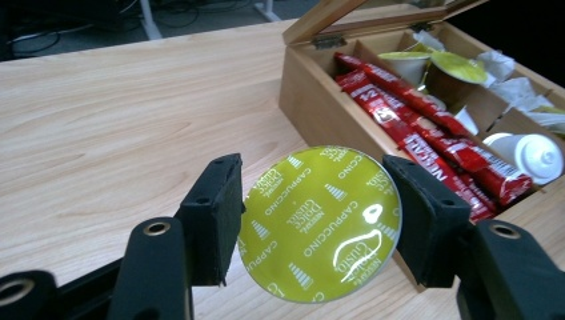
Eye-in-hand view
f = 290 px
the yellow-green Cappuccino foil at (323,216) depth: 8.0 cm
